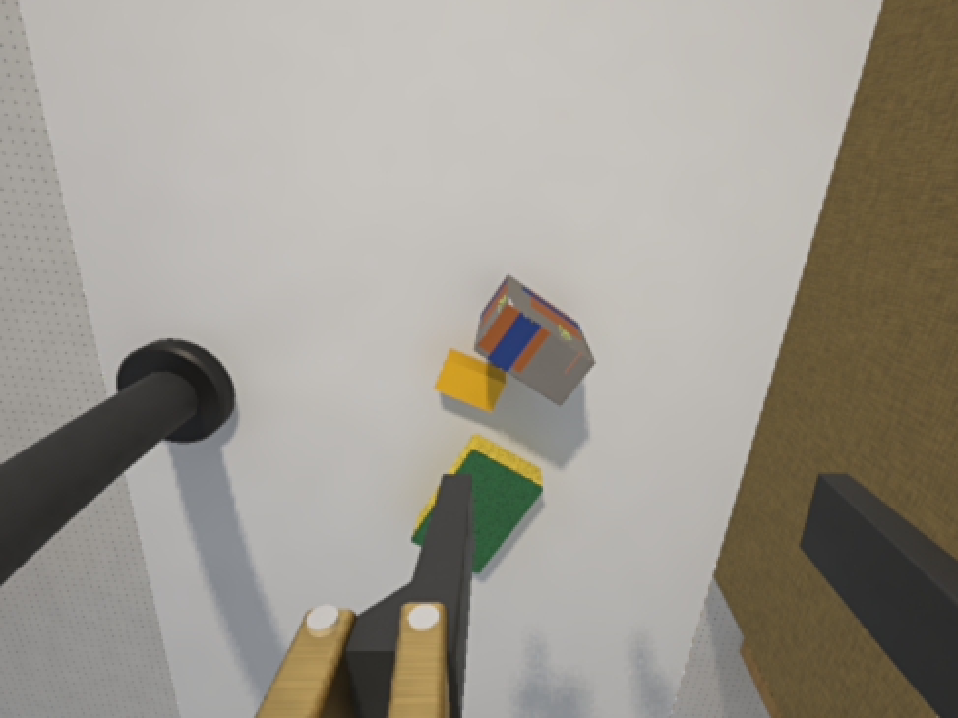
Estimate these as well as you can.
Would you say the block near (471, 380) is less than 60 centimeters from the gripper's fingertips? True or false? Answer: true
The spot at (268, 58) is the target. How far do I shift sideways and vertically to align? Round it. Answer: left 19 centimeters, then up 15 centimeters
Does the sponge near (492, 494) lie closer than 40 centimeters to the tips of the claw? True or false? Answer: true
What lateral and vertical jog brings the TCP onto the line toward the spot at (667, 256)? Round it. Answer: right 10 centimeters, then up 2 centimeters
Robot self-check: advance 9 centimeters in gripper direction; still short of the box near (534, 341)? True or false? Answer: true
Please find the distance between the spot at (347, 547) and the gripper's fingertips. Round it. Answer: 45 centimeters
